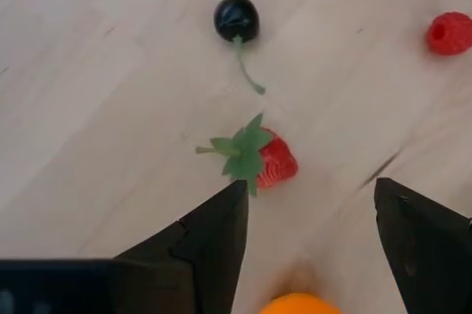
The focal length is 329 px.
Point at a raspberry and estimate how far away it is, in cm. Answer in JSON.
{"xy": [452, 31], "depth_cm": 17.4}
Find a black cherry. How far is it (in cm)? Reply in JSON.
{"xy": [237, 17], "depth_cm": 16.9}
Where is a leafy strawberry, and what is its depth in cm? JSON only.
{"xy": [269, 158], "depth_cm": 16.1}
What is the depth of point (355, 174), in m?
0.19
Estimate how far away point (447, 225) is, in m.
0.07
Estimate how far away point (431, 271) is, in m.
0.06
